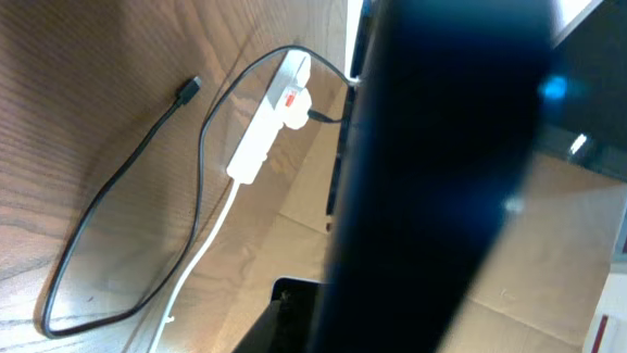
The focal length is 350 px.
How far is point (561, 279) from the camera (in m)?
0.804
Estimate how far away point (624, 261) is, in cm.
138.0
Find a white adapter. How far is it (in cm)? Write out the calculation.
Location: (286, 102)
Endpoints: (246, 183), (310, 60)
Span in pixels = √((310 - 246)² + (183 - 60)²) = 139 px
Physical span ≈ 20.3 cm
Distance from the camera = focal length · physical span / span in pixels = 350 · 20.3 / 139 = 51.1 cm
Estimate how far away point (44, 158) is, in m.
0.209
